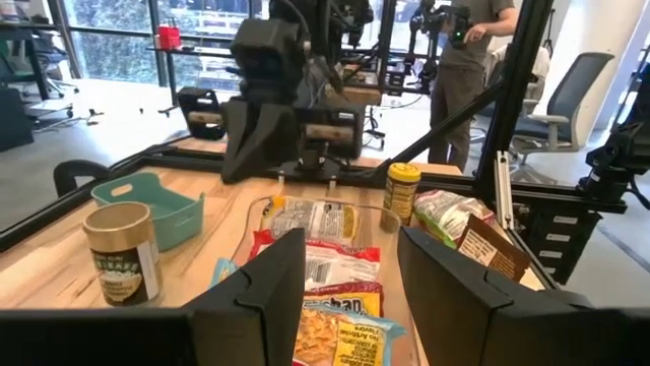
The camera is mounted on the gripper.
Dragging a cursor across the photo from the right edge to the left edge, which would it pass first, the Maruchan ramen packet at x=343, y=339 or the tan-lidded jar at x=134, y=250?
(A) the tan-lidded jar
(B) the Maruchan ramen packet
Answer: B
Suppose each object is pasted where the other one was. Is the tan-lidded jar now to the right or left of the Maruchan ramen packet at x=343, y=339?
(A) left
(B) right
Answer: B
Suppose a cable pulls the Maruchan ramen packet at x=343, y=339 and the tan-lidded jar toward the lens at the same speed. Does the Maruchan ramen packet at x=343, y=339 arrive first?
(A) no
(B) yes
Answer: B
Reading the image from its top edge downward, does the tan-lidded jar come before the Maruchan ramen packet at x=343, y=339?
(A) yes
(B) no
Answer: A
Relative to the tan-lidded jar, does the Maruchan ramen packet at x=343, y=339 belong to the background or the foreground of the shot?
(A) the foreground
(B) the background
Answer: A
